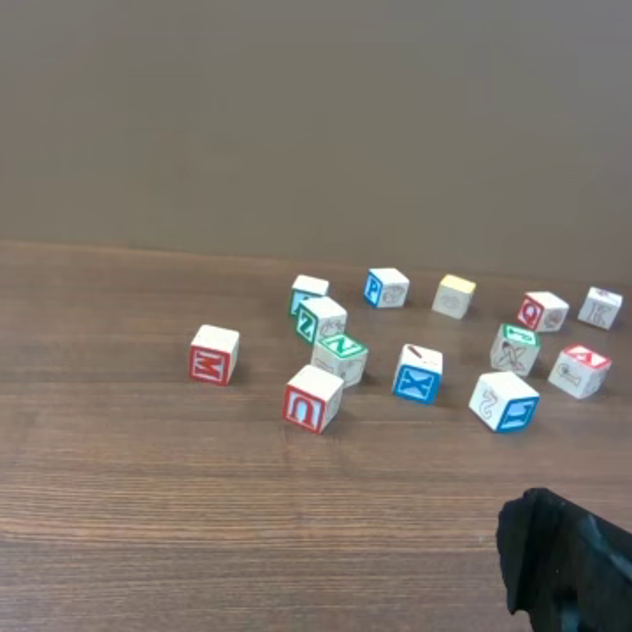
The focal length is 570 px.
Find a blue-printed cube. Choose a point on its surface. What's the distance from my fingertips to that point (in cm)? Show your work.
Where the fingertips would meet: pixel (235, 519), depth ≈ 9.5 cm
Blue-printed cube: pixel (418, 380), depth ≈ 42.1 cm
Ahead = object depth - fingertip depth = 42.1 - 9.5 = 32.6 cm
Right of the fingertips ≈ 13.2 cm
Down from the fingertips ≈ 1.2 cm
Total distance = √(ahead² + right² + down²) = √(32.6² + 13.2² + 1.2²) = 35.2 cm
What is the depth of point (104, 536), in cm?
29.4
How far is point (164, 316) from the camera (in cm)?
49.7
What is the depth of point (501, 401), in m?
0.396
